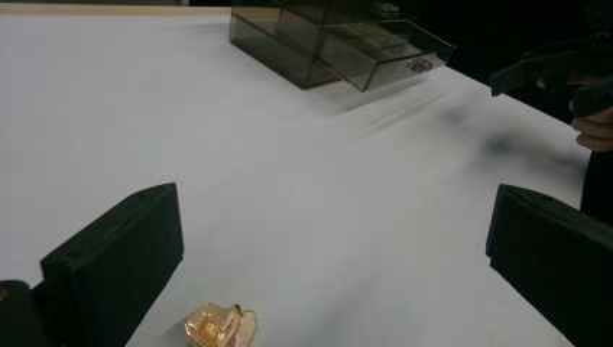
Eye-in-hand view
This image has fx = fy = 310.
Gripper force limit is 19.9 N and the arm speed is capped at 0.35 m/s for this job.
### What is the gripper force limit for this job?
19.9 N

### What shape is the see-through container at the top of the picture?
Boxy, with straight edges

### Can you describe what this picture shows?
Two dark gripper jaws reach over a white surface with a small shiny gold object near the bottom, a smoky see-through box with an open drawer at the top, and part of a hand near another dark gripper at the right.

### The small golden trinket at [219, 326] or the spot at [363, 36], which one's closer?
small golden trinket at [219, 326]

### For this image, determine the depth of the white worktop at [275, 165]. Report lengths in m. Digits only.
0.244

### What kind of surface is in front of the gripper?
A plain white tabletop

